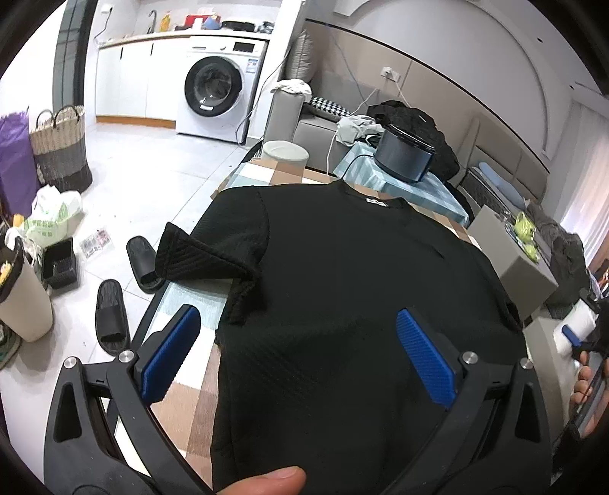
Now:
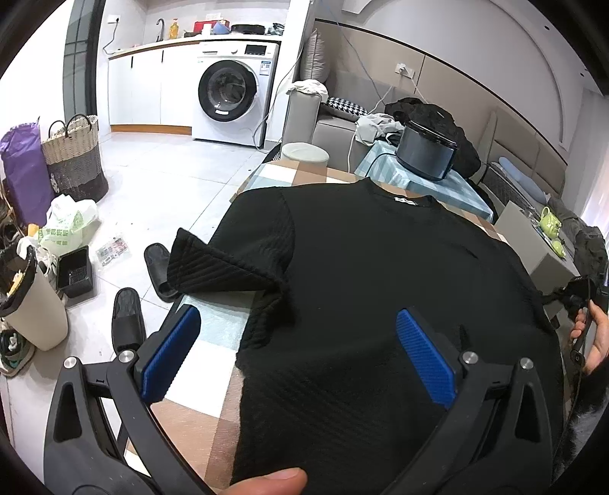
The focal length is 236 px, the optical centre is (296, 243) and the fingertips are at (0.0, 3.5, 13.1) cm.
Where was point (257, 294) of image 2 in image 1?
[234, 281]
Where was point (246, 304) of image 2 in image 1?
[224, 291]
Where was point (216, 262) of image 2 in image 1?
[198, 252]
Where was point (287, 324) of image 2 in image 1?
[260, 309]
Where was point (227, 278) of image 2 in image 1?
[207, 267]
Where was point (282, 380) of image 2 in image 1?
[254, 354]
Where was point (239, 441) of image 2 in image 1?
[217, 408]
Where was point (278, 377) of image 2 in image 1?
[250, 351]
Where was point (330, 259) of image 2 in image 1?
[300, 252]
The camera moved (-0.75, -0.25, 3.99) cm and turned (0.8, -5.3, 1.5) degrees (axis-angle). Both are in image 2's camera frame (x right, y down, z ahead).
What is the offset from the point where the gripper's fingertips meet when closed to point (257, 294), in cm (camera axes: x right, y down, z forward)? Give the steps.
In image 1: (234, 281)
Lens distortion: small
Without the rotation = (234, 281) rotated by (-0.8, 5.3, -1.5) degrees = (258, 285)
Disparity in y = 285 - 294 = -9 px, too small to triangulate
Depth by eye ≈ 27.6 cm
Right of the camera ≈ -4.8 cm
Down from the camera ≈ 6.0 cm
Offset = (right, down, depth) - fingertips = (-4.8, 6.0, 27.6) - (0.0, 3.5, 13.1) = (-4.8, 2.5, 14.5) cm
Between the fingers? no
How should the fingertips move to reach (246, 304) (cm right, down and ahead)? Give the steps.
In image 1: (224, 291)
Lens distortion: small
Without the rotation = (224, 291) rotated by (-0.8, 5.3, -1.5) degrees = (248, 295)
Disparity in y = 295 - 304 = -9 px, too small to triangulate
Depth by eye ≈ 27.0 cm
Right of the camera ≈ -6.0 cm
Down from the camera ≈ 7.2 cm
Offset = (right, down, depth) - fingertips = (-6.0, 7.2, 27.0) - (0.0, 3.5, 13.1) = (-6.0, 3.7, 13.9) cm
Between the fingers? no
